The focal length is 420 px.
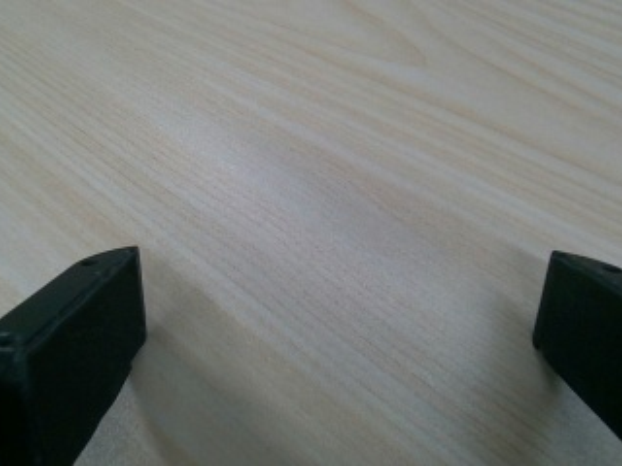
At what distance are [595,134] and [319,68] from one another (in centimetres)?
8.7

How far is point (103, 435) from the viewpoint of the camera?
0.089m

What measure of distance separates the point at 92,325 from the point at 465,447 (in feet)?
0.257

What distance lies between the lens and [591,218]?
0.384 ft

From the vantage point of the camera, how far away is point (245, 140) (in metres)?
0.125

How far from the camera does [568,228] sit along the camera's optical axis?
0.116m

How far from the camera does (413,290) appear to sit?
0.348ft

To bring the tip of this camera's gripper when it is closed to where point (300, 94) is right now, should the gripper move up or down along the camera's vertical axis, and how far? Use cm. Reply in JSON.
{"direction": "up", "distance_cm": 5.0}

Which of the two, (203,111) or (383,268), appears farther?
(203,111)

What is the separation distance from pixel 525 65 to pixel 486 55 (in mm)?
13

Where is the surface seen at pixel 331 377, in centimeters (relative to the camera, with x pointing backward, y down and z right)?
(-9.6, 3.3, 0.5)

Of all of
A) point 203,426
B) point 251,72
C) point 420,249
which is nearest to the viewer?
point 203,426

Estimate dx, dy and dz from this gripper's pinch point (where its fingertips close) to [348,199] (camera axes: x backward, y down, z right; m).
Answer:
(-0.004, -0.016, 0.005)

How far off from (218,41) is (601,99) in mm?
126

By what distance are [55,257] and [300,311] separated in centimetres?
6.5

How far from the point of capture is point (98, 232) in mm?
110

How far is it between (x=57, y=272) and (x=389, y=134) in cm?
9.9

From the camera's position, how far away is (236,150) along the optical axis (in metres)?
0.123

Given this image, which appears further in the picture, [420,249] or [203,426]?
[420,249]

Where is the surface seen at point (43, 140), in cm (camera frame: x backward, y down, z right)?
(-12.3, -2.8, -8.0)

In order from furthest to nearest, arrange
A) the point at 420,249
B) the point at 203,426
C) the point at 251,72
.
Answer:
the point at 251,72 → the point at 420,249 → the point at 203,426

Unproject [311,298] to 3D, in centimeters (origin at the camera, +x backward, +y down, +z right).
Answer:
(-10.4, 1.6, 0.0)

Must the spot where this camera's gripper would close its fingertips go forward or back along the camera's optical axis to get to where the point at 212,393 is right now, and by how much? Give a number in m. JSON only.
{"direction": "back", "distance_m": 0.019}

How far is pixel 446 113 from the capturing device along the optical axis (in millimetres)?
132

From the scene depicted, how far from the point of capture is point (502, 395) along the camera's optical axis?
0.096 meters

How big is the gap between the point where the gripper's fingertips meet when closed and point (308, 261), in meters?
0.007

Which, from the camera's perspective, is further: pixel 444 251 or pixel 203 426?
pixel 444 251
